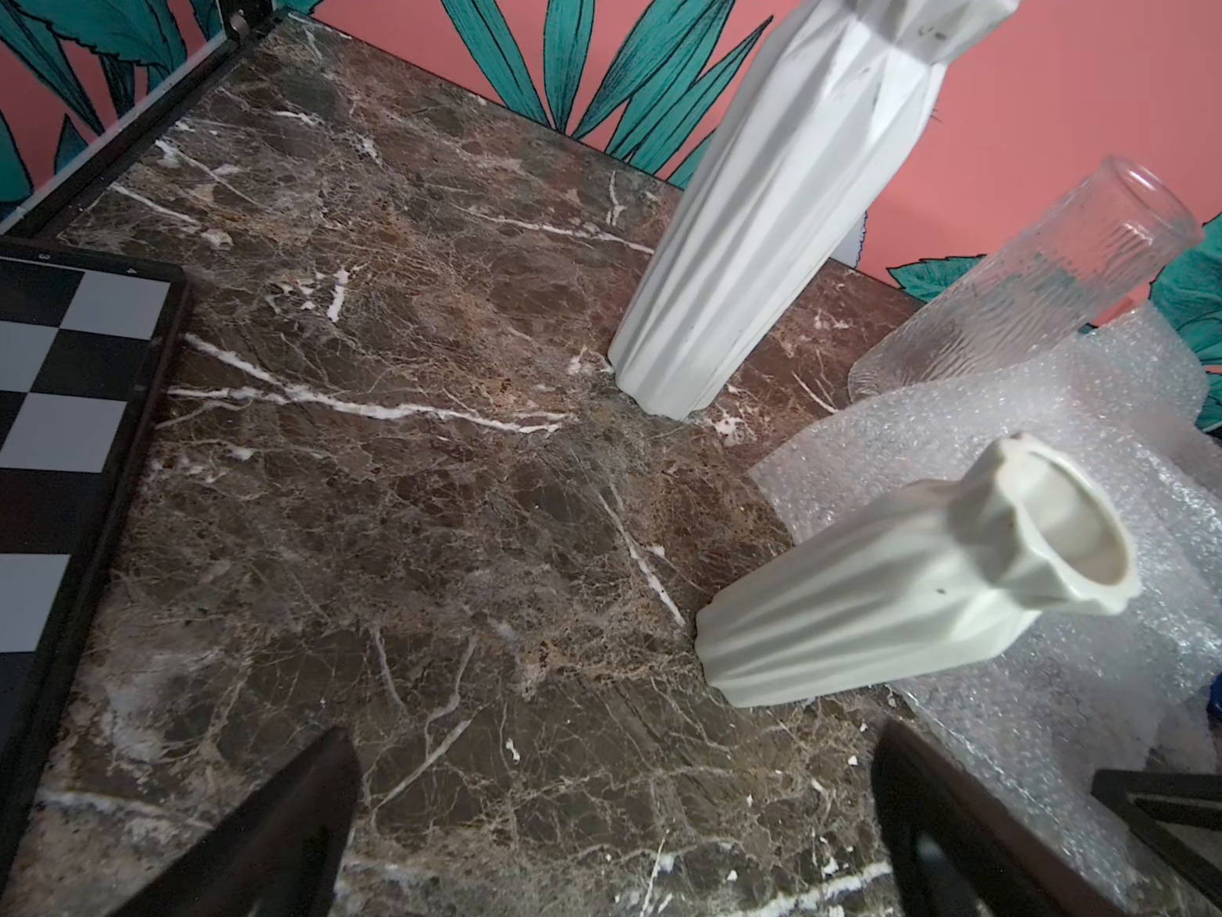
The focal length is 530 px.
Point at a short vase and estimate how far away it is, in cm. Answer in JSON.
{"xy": [889, 585], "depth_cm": 17.5}
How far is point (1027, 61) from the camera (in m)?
0.425
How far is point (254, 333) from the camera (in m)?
0.285
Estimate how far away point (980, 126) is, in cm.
46.5
